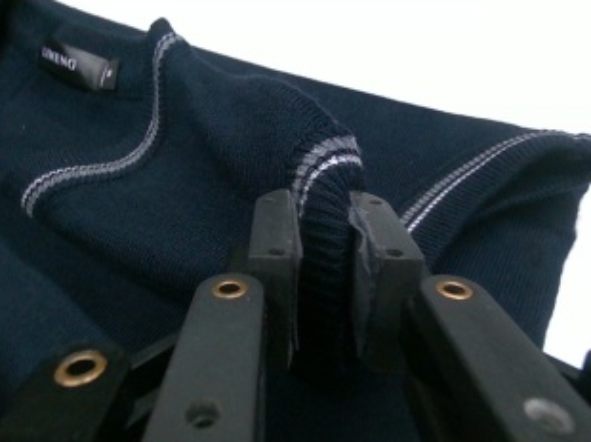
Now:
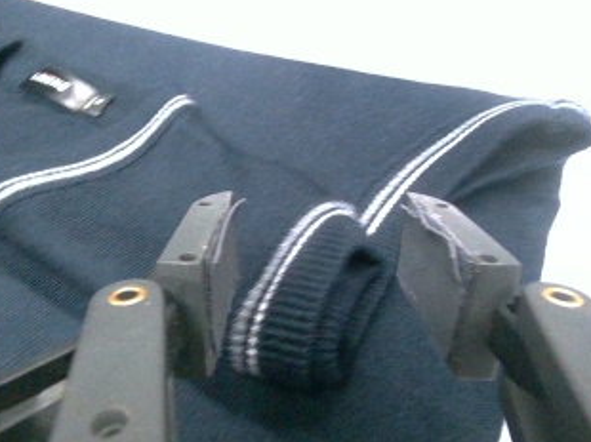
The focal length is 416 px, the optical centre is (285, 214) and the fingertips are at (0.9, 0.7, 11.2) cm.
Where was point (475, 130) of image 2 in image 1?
[499, 155]
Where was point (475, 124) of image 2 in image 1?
[499, 150]
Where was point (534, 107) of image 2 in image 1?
[556, 137]
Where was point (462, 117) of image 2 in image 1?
[487, 144]
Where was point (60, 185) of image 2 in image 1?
[102, 178]
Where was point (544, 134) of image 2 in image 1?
[565, 161]
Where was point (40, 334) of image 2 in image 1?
[84, 324]
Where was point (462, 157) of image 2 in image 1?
[487, 179]
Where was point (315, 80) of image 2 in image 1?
[347, 105]
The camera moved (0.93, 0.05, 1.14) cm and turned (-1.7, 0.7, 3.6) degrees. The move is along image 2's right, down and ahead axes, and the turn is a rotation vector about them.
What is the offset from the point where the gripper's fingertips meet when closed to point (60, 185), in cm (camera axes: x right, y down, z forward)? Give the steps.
Same point in image 1: (102, 178)
Lens distortion: small
Without the rotation = (102, 178) rotated by (1.7, -0.7, -3.6) degrees = (93, 177)
Disparity in x = 93 − 60 = 33 px
Pixels from centre = 93 − 285 = -192 px
Depth = (focal length × move right − pixels from centre × move ahead) / disparity = (416 × 0.93 − (-192) × 1.14) / 33 = (386.88 − (-218.88)) / 33 = 605.76 / 33 = 18.4 cm
Right of the camera = (x − centre x) × depth / focal length = (60 − 285) × 18.4 / 416 = -10.0 cm
Down from the camera = (y − centre y) × depth / focal length = (185 − 214) × 18.4 / 416 = -1.3 cm
Offset = (right, down, depth) − fingertips = (-10.0, -1.3, 18.4) − (0.9, 0.7, 11.2) = (-10.9, -2.0, 7.2) cm
Is that point where the fingertips would close? no
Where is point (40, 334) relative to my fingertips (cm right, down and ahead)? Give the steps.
Same point in image 1: (84, 324)
Lens distortion: small
Without the rotation = (84, 324) rotated by (1.7, -0.7, -3.6) degrees = (86, 324)
Disparity in x = 86 − 40 = 46 px
Pixels from centre = 86 − 285 = -199 px
Depth = (focal length × move right − pixels from centre × move ahead) / disparity = (416 × 0.93 − (-199) × 1.14) / 46 = (386.88 − (-226.86)) / 46 = 613.74 / 46 = 13.3 cm
Right of the camera = (x − centre x) × depth / focal length = (40 − 285) × 13.3 / 416 = -7.8 cm
Down from the camera = (y − centre y) × depth / focal length = (334 − 214) × 13.3 / 416 = 3.8 cm
Offset = (right, down, depth) − fingertips = (-7.8, 3.8, 13.3) − (0.9, 0.7, 11.2) = (-8.7, 3.1, 2.1) cm
Is that point where the fingertips would close? no
